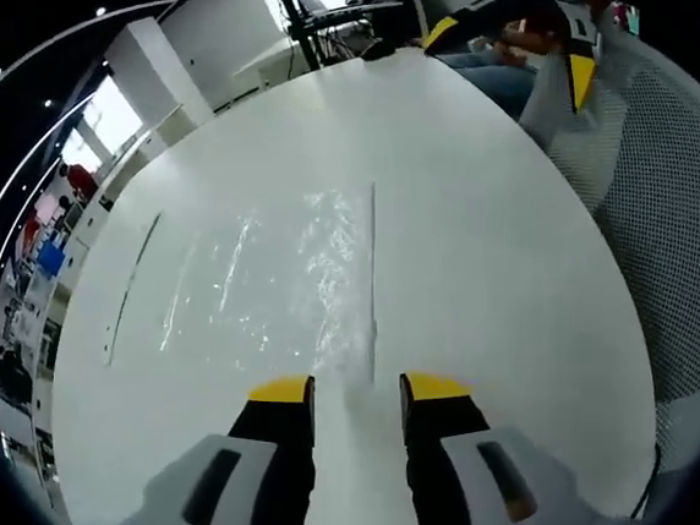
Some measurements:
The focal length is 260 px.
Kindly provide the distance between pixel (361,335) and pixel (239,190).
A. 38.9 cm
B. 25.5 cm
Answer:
B.
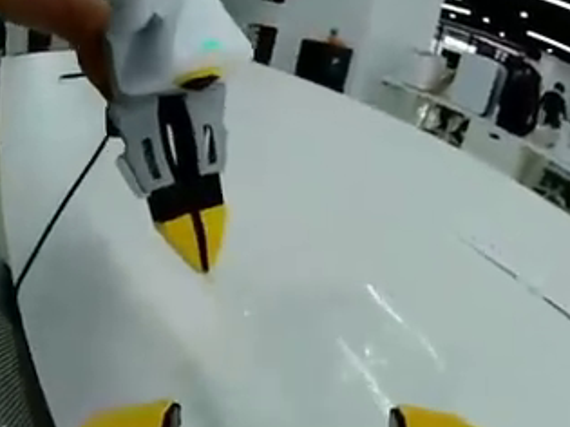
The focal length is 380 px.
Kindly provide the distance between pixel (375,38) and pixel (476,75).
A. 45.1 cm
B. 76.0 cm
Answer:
B.
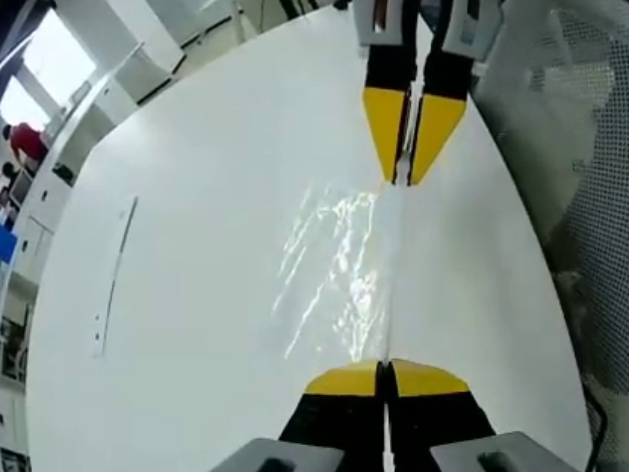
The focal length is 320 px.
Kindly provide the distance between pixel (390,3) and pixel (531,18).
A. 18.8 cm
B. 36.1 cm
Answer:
A.
